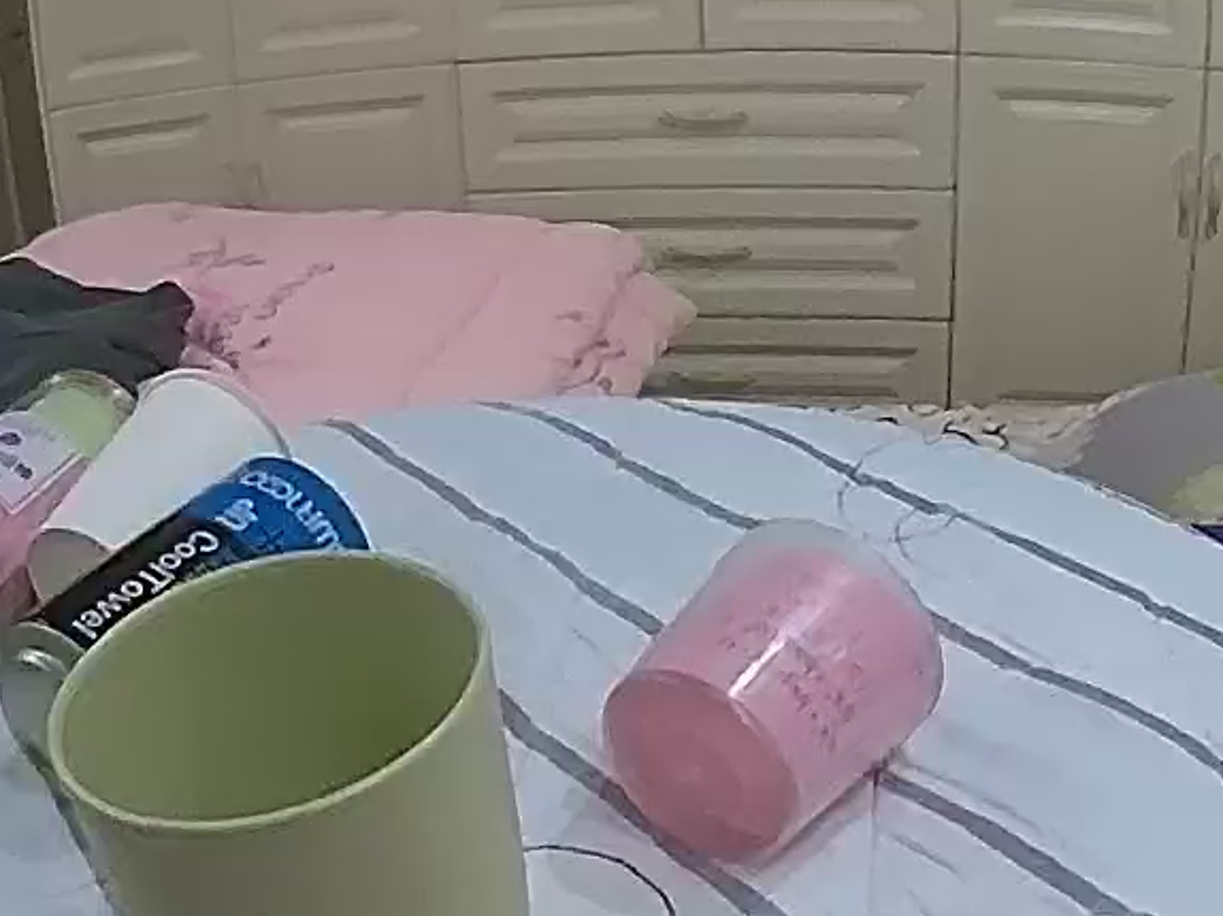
To slide the light green cup toward the centre of the photo, which side of it should I push, right or left?
=> Left
If the camera were level and pointing due north, would the light green cup be toward the east or west?
=> West
To set a cup down right next to the pink container at (795, 669), which side of the image should it go on, right or left?
=> Right
